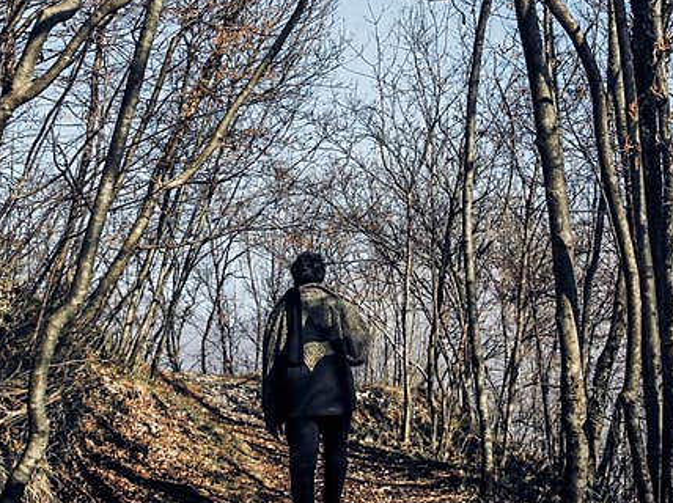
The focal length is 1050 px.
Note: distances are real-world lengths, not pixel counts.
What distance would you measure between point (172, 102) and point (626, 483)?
636 cm

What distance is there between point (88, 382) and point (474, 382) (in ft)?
13.3

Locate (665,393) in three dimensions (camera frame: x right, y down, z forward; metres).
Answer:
(1.99, 0.85, 6.42)

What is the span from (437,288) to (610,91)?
22.2 ft

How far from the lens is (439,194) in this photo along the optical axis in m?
18.0

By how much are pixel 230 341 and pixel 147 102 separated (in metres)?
27.0

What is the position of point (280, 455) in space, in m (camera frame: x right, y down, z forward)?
(-0.76, 2.75, 14.45)

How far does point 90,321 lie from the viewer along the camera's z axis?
10981mm

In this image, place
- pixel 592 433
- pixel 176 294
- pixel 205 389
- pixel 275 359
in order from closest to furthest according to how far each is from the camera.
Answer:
1. pixel 592 433
2. pixel 275 359
3. pixel 205 389
4. pixel 176 294

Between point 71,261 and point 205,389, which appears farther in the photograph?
point 205,389

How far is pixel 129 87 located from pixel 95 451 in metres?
4.78

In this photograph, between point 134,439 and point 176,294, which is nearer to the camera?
point 134,439

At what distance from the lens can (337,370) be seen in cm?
816

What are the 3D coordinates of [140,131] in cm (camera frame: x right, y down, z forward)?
(-198, -121, 1048)

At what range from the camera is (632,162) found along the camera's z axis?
770 cm

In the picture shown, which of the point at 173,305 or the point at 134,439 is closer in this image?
the point at 134,439

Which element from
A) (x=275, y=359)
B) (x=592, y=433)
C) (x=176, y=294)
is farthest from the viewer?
(x=176, y=294)

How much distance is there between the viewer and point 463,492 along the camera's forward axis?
11.6 m

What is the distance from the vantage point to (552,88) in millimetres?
5771

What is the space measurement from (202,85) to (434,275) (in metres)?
7.04

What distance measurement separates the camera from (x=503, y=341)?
59.9ft

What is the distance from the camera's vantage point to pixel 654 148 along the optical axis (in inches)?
266

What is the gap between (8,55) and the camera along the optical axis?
8556 millimetres
